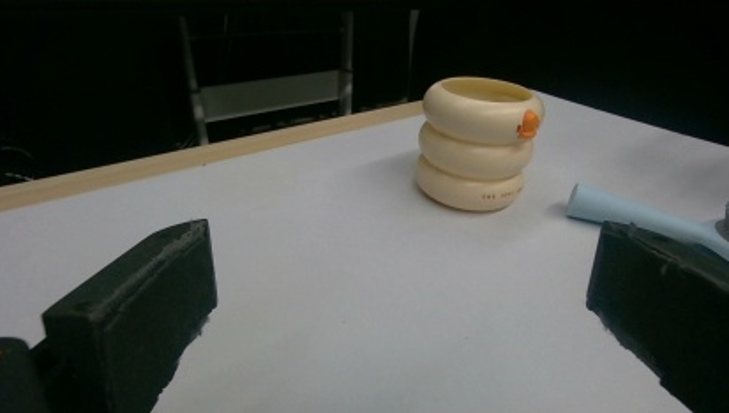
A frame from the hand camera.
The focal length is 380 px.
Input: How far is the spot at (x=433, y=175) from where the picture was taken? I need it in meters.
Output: 0.344 meters
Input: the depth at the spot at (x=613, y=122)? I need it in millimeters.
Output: 580 millimeters
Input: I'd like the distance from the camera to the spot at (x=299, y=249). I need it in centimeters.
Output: 29.2 centimeters
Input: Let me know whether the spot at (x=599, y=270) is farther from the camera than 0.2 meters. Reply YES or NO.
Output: NO
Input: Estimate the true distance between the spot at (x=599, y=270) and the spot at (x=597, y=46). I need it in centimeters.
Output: 100.1 centimeters
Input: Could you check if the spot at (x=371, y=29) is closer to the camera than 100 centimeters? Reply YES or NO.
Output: NO
